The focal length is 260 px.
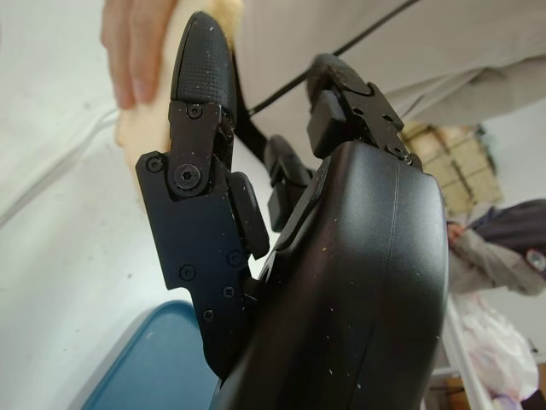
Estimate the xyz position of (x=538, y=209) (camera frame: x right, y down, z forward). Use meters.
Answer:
(1.160, 0.040, 1.048)

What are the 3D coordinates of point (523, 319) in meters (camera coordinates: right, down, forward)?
(2.301, 1.054, 2.189)

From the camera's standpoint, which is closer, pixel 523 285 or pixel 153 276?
pixel 153 276

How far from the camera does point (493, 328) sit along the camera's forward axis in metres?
1.141

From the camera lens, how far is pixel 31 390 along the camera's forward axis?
0.484ft

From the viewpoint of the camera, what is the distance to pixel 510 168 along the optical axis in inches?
98.07

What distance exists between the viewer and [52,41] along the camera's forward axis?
26.9 cm

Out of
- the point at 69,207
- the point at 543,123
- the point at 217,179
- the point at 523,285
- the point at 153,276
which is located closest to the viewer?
the point at 217,179

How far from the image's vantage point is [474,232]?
3.887 feet

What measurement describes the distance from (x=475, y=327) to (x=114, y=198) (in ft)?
4.978

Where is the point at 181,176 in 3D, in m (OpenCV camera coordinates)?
(-0.024, -0.007, 0.074)

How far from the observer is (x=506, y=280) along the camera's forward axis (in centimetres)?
108.6

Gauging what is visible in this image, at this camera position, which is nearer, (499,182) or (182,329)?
(182,329)

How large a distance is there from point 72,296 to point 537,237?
5.023 feet

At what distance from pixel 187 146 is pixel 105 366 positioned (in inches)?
7.61

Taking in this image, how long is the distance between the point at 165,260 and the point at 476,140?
10.435 ft

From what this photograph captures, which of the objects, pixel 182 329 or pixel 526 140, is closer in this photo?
pixel 182 329

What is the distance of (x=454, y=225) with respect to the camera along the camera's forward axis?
1266 mm

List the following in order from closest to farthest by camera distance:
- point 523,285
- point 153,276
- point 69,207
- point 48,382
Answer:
point 48,382 < point 69,207 < point 153,276 < point 523,285

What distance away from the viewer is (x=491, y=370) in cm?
104.8

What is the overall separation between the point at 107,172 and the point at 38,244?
89 mm

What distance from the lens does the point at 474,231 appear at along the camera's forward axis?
1194 millimetres

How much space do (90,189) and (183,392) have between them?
19.2cm
